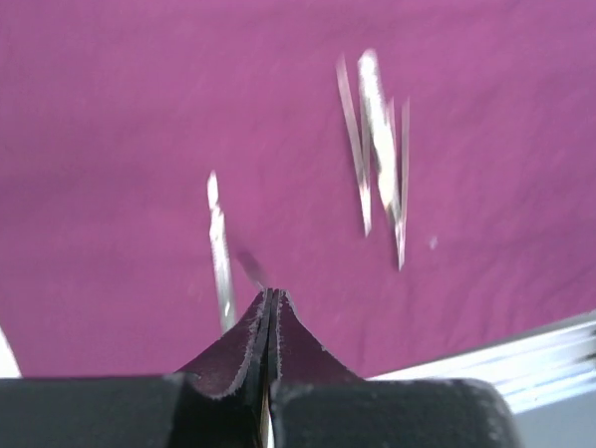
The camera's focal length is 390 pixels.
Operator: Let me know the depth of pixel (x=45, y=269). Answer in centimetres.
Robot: around 25.9 centimeters
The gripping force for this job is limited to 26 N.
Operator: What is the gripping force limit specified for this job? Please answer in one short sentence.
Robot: The gripping force limit is 26 N.
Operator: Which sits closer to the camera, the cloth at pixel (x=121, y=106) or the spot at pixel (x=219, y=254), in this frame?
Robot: the cloth
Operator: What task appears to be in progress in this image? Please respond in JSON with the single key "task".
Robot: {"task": "positioning the gripper near a slender, shiny object, possibly to pick it up"}
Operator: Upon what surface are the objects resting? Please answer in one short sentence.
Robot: The objects are resting on a purple, cloth-like surface.
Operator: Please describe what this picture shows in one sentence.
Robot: The picture shows a dark gripper above a purple surface on which several slender, shiny objects lie, with a pale strip visible along the lower right.
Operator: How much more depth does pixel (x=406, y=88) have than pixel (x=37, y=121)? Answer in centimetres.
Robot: around 5.1 centimeters
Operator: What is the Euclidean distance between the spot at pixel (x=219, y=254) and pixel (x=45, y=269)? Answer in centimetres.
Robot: around 11.6 centimeters
